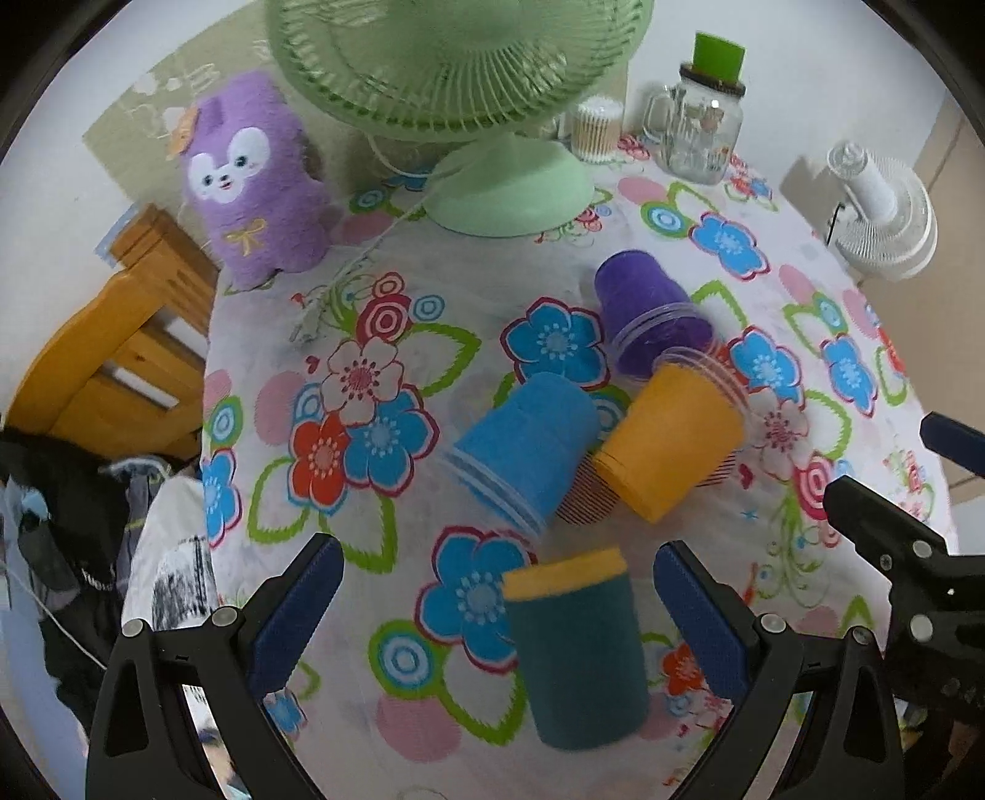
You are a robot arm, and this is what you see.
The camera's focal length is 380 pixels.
Based on the photo, is the blue cup @ [518, 460] too wide to grip with fingers that open to 9 centimeters?
Answer: no
Ignoring horizontal offset, is the purple plush toy down or up from the blue cup @ [518, 460] in the frame?
Answer: up
Imagine someone sliding the blue cup @ [518, 460] over to the orange cup @ [685, 420]. Right or left, in the image?
Answer: right
In the frame, is the purple cup @ [647, 315] to the right or to the left of the purple plush toy?
Answer: right
Toward the purple plush toy, does the orange cup @ [685, 420] need to move up or down in the image?
Answer: up
The blue cup @ [518, 460] remains still. In the picture, must the purple cup @ [647, 315] travel down or up to get to it?
Answer: down
